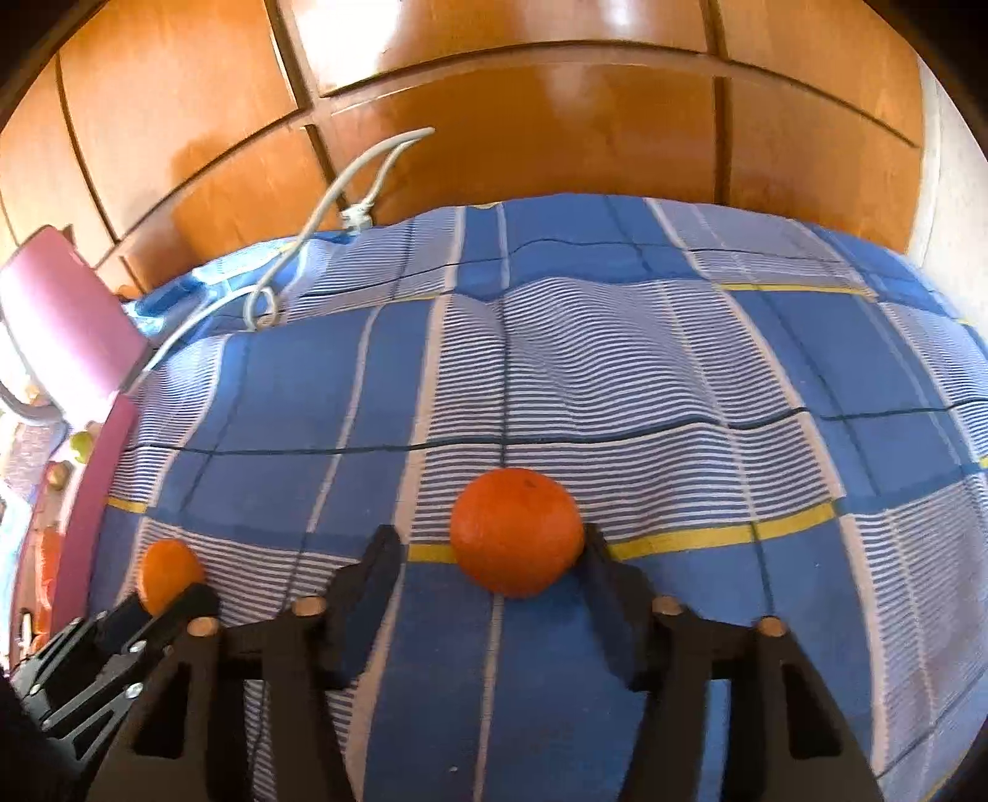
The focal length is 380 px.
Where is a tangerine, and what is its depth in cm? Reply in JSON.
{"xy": [516, 527], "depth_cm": 9.6}
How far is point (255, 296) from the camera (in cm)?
20.5
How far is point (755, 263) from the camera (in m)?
0.199
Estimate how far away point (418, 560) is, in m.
0.125
